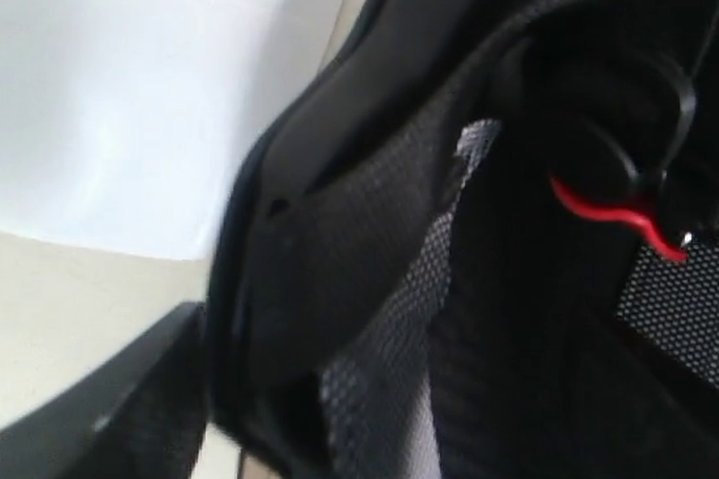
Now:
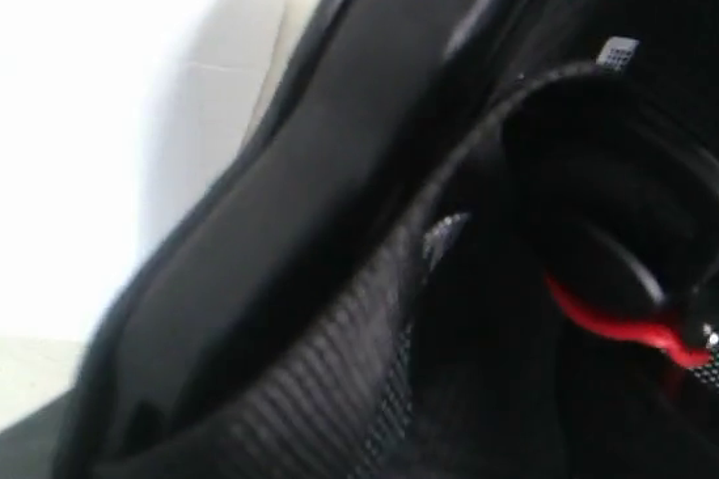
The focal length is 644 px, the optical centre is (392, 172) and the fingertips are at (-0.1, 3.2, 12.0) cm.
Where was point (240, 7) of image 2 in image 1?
out of view
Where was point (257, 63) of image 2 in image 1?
[328, 22]
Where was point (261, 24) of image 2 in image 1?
out of view
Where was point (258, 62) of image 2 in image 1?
[329, 21]
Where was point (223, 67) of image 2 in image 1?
[300, 23]
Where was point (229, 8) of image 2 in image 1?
out of view
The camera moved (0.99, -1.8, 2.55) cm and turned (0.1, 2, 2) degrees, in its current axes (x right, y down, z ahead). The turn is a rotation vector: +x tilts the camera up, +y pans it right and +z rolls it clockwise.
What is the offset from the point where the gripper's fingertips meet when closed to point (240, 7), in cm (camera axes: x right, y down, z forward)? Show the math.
Match in image 1: out of view, so can't triangulate
Depth by eye ~ 19.2 cm
Right of the camera = (x - centre x) * depth / focal length = (240 - 392) * 19.2 / 644 = -4.5 cm
Down from the camera = (y - centre y) * depth / focal length = (7 - 172) * 19.2 / 644 = -4.9 cm
Offset = (right, down, depth) - fingertips = (-4.5, -4.9, 19.2) - (-0.1, 3.2, 12.0) = (-4.4, -8.1, 7.2) cm
Between the fingers? no
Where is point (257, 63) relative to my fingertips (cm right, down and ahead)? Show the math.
Match in image 1: (328, 22)
Lens distortion: small
With the camera's turn undone = (328, 22) rotated by (-0.1, -2, -2) degrees = (300, 25)
Parallax in x = 300 - 257 = 43 px
Pixels from centre = 300 - 392 = -92 px
Depth = (focal length * move right - pixels from centre * move ahead) / parallax = (644 * 0.99 - (-92) * 2.55) / 43 = (637.56 - (-234.6)) / 43 = 872.16 / 43 = 20.3 cm
Right of the camera = (x - centre x) * depth / focal length = (257 - 392) * 20.3 / 644 = -4.3 cm
Down from the camera = (y - centre y) * depth / focal length = (63 - 172) * 20.3 / 644 = -3.4 cm
Offset = (right, down, depth) - fingertips = (-4.3, -3.4, 20.3) - (-0.1, 3.2, 12.0) = (-4.2, -6.6, 8.3) cm
Between the fingers? no
